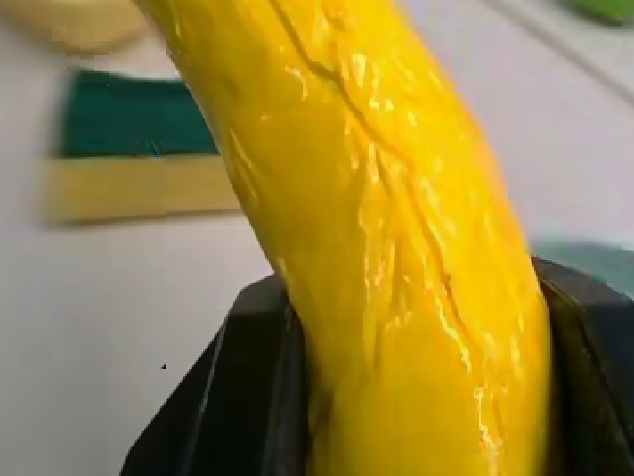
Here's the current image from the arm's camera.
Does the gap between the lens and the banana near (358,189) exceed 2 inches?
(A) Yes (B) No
A
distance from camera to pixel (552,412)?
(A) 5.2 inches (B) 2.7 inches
B
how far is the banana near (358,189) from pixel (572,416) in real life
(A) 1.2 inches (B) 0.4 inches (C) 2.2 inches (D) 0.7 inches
A
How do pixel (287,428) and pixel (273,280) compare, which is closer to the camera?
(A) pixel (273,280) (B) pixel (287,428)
B
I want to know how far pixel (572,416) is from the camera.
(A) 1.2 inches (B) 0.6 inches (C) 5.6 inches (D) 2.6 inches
D
